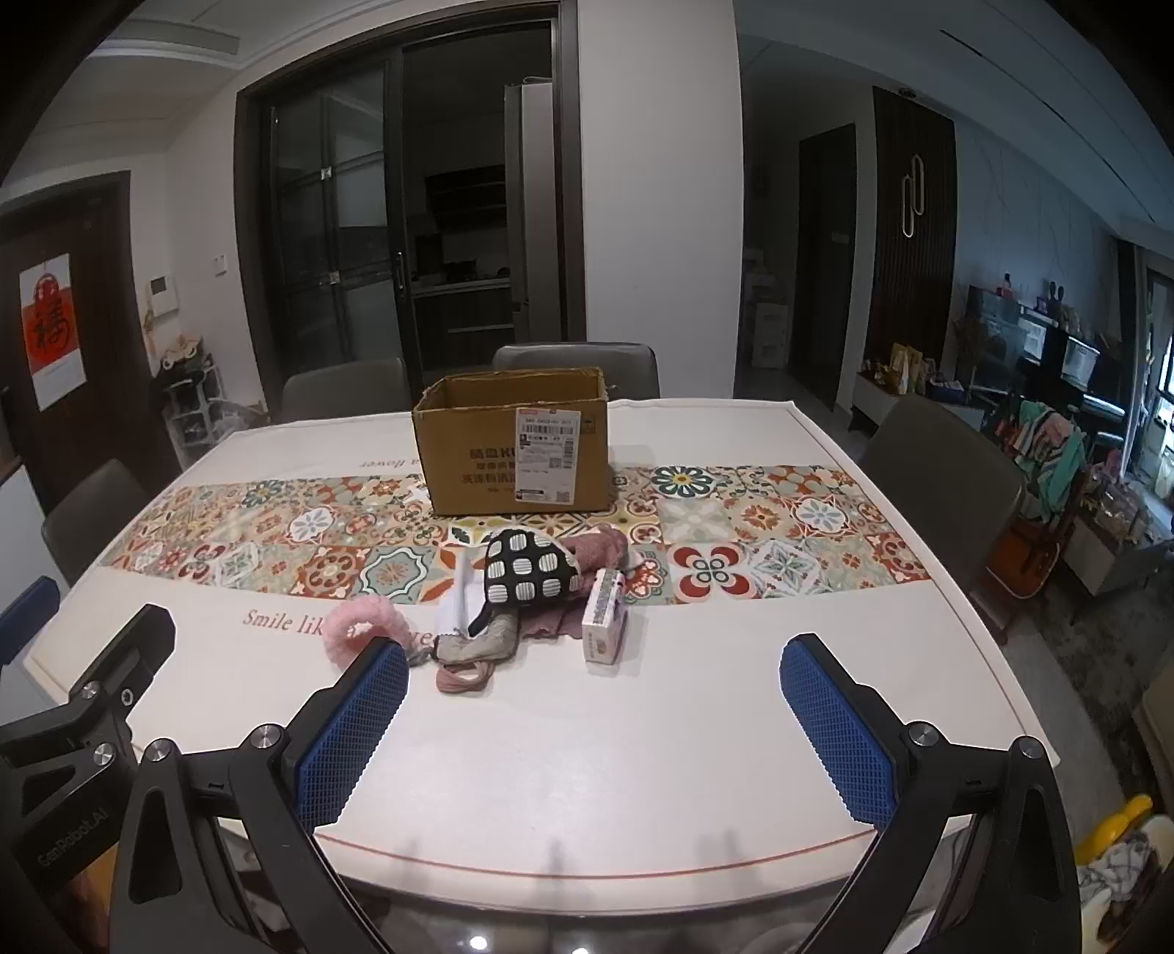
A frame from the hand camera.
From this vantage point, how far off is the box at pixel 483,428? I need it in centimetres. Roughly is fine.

Approximately 51 centimetres.

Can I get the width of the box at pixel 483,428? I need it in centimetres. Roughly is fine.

Best guess: 23 centimetres.

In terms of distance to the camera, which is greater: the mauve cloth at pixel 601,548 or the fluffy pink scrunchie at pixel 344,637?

It would be the mauve cloth.

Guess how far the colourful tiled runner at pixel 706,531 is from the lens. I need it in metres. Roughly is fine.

It's roughly 0.54 metres from the lens.

